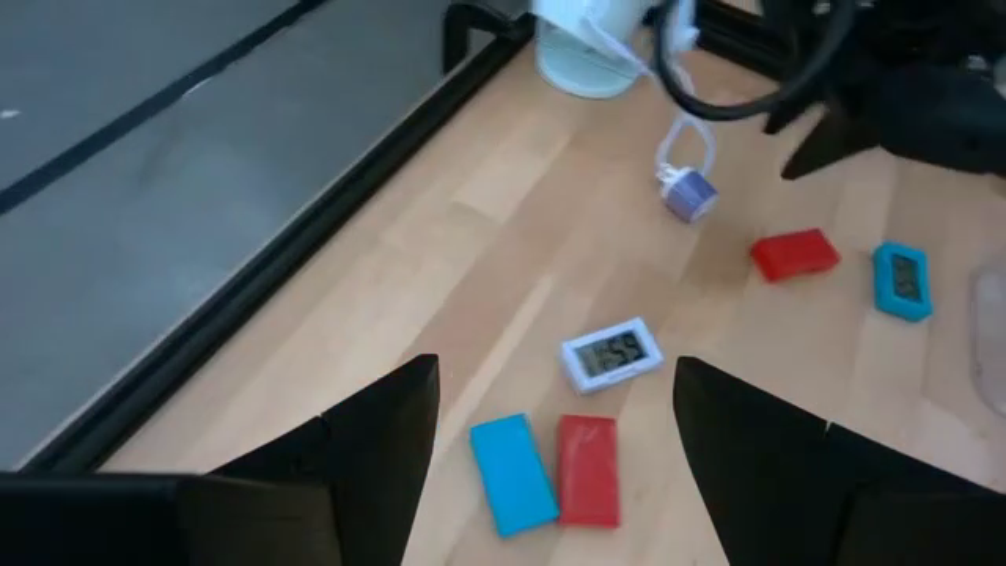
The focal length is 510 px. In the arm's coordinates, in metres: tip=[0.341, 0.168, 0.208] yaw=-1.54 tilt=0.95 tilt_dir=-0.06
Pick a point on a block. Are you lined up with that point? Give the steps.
Block: at (508, 458)
Spot straight below the gripper: (479, 535)
Offset right in the image ≈ 0.014 m
Offset up in the image ≈ 0.040 m
Image right, in the arm's axes = (cos(yaw), sin(yaw)) = (cos(-1.54), sin(-1.54)) = (0.031, -1.000)
Image up, in the arm's axes = (-sin(yaw), cos(yaw)) = (1.000, 0.031)
Move = offset right * image right + offset up * image up = 0.014 * (0.031, -1.000) + 0.040 * (1.000, 0.031) = (0.040, -0.013) m
Target = tip + move = (0.341, 0.168) + (0.040, -0.013) = (0.381, 0.155) m
Length of the move = sqrt(0.040^2 + (-0.013)^2) = 0.042 m
Lined up (within 0.02 m)? 0.042 >= 0.02, so no
